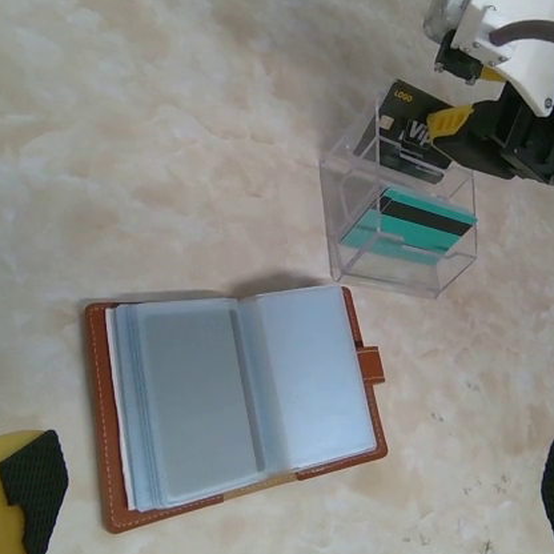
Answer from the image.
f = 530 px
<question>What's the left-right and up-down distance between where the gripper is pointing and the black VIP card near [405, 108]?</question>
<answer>0.069 m to the right, 0.014 m up</answer>
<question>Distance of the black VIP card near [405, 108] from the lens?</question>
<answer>approx. 0.357 m</answer>
